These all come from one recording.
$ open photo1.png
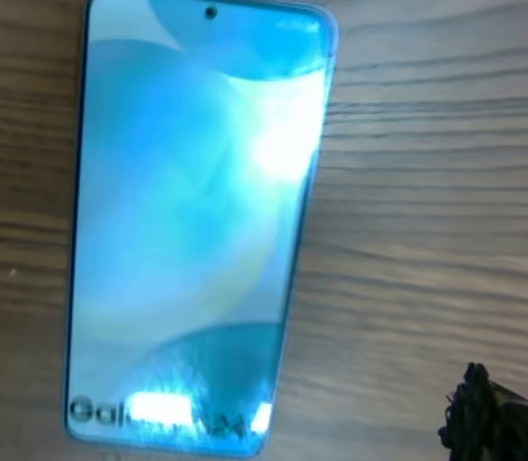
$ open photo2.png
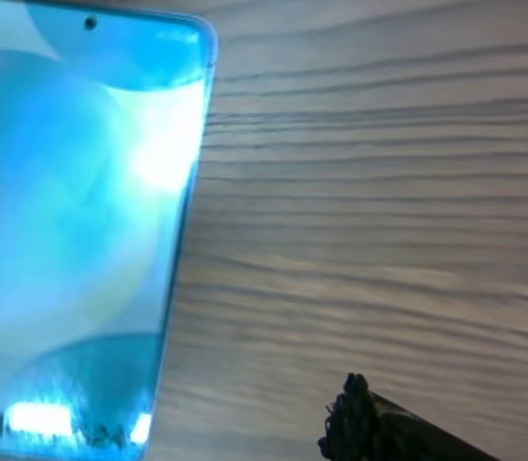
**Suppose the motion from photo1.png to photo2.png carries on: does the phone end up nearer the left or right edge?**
left

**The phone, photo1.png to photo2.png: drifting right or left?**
left

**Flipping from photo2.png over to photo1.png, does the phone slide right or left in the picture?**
right

